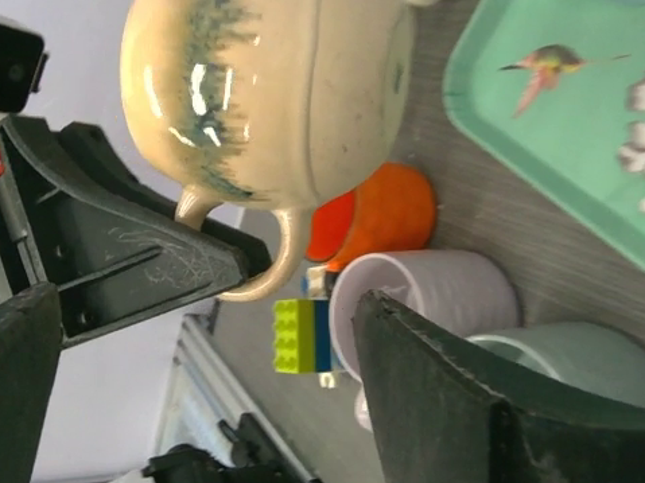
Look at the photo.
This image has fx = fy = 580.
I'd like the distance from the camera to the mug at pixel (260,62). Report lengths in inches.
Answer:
6.9 in
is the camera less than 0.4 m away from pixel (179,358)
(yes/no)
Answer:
no
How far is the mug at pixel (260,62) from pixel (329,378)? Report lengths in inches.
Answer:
16.1 in
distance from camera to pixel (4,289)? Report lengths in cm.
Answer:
22.1 cm
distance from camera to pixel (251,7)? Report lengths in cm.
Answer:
17.5 cm
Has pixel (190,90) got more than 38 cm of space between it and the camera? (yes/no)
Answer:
no
